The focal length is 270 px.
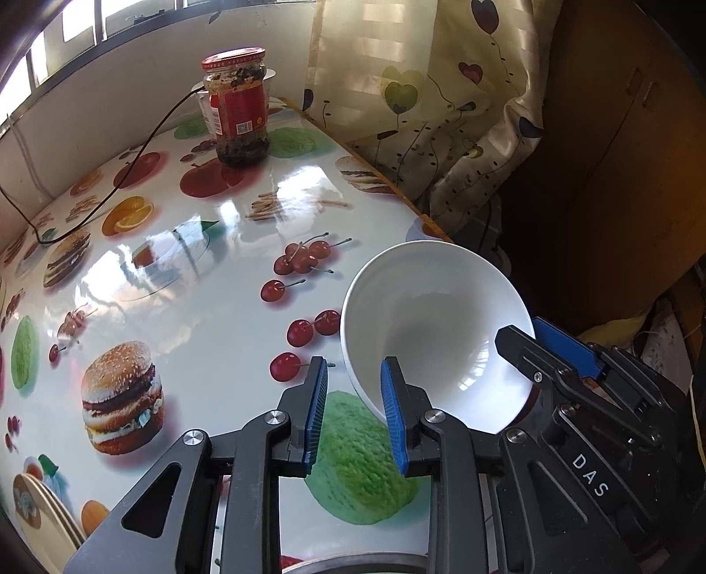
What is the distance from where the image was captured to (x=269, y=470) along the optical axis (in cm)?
5.6

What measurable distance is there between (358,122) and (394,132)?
0.192 feet

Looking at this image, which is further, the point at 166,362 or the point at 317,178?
the point at 317,178

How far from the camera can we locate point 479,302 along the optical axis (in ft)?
0.505

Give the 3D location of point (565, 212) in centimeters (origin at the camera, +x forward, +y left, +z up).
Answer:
(57.5, -62.3, 24.4)

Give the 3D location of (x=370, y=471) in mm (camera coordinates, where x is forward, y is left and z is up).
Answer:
(140, -12, -107)

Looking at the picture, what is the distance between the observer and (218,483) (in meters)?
0.061

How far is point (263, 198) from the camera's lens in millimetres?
242

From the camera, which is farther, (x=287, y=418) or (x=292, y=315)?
(x=292, y=315)

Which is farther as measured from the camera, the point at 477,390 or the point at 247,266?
the point at 247,266

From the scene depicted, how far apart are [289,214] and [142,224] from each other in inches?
6.46

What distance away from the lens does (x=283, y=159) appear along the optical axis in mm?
279

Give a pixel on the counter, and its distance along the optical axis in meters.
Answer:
(199, 283), 0.190 meters

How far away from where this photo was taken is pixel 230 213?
229 mm

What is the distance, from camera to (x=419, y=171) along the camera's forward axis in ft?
1.280

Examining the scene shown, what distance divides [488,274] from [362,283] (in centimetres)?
7.9

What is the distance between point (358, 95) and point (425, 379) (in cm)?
39.1

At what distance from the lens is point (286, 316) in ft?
0.609
